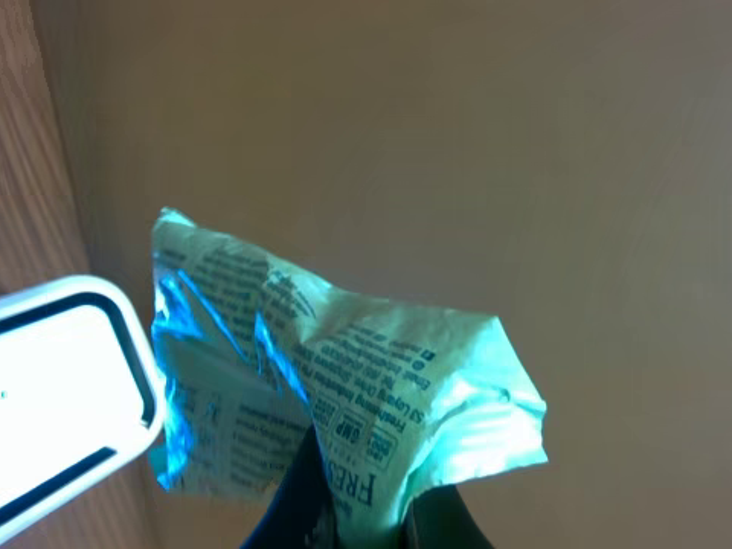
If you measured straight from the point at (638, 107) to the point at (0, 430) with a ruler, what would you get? 12.0 inches
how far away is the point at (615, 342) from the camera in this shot 9.3 inches
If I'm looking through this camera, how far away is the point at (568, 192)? 9.5 inches
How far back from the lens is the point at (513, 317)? 10.0 inches
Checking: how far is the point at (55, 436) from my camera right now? 8.2 inches
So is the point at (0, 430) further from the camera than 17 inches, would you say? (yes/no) No
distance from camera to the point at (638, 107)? 8.9 inches
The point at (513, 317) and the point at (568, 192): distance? 2.7 inches
